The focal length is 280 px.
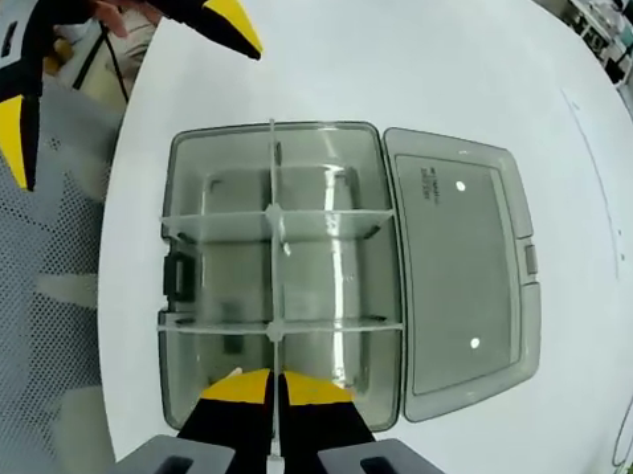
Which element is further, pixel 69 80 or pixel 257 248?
pixel 69 80

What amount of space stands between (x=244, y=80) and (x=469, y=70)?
0.765 ft

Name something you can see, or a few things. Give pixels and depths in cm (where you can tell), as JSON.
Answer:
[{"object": "long clear plastic divider", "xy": [273, 256]}, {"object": "open smoky plastic box", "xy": [163, 347], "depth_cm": 11.0}]

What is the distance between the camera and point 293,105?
19.8 cm

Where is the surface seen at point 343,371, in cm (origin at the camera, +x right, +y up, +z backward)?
(1.8, -8.0, -15.5)

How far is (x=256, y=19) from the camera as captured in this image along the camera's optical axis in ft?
0.744

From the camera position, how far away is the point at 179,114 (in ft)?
0.628

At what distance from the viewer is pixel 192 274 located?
15.2cm

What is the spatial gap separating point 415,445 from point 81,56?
2.184 meters

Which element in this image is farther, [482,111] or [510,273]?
[482,111]

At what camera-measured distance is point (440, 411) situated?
0.392ft

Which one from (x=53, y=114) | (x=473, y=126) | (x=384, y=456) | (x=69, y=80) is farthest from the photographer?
(x=69, y=80)

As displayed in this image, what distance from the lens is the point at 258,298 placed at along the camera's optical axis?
16.2 cm

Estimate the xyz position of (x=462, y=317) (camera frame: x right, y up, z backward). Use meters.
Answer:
(0.087, -0.045, -0.144)

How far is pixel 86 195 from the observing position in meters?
0.177

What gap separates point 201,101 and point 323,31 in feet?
0.469

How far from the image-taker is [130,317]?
153 mm

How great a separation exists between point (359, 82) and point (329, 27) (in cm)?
8.9
